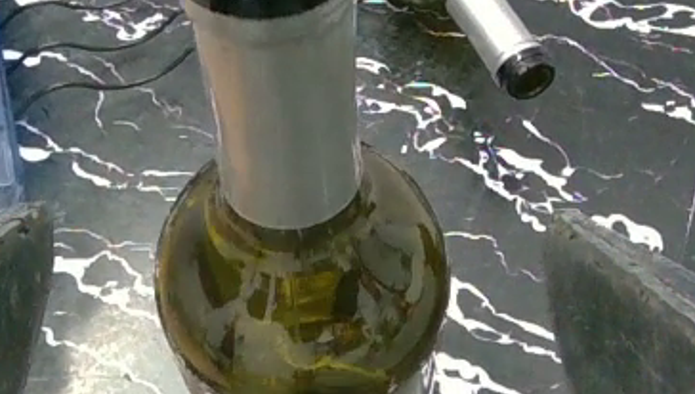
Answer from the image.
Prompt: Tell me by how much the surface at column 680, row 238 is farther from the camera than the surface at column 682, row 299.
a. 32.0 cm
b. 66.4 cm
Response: a. 32.0 cm

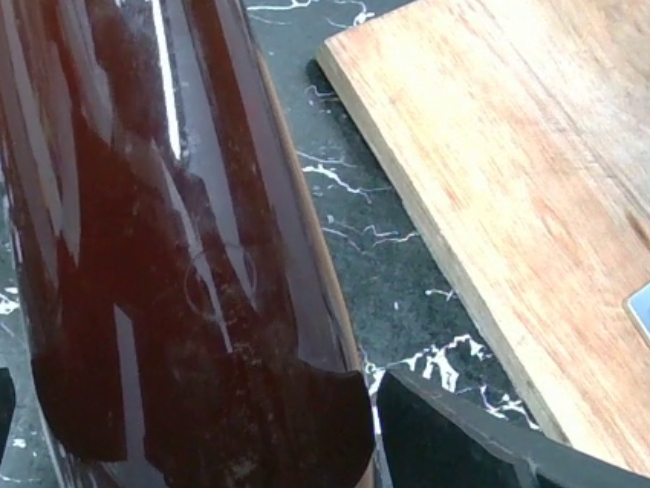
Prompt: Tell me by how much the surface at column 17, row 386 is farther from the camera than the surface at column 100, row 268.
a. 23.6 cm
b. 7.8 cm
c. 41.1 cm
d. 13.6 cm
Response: d. 13.6 cm

